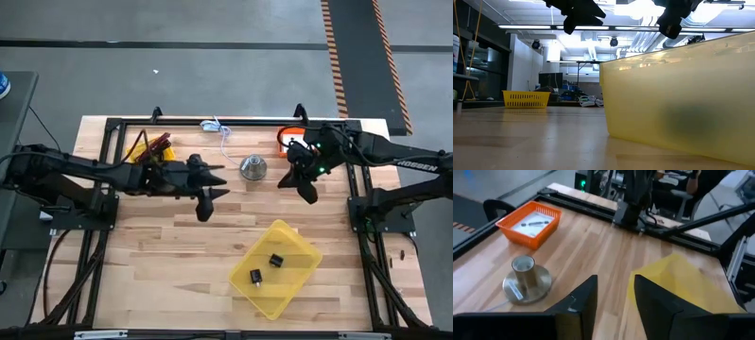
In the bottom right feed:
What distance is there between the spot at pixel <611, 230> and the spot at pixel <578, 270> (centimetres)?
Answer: About 22.0 centimetres.
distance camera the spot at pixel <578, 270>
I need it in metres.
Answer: The camera is 0.411 metres from the spot at pixel <578, 270>.
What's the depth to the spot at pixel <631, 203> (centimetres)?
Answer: About 52.7 centimetres.
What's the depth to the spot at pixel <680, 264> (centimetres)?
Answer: It's about 44.0 centimetres away.
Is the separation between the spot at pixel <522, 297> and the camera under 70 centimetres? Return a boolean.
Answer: True
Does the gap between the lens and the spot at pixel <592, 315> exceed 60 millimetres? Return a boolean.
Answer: True
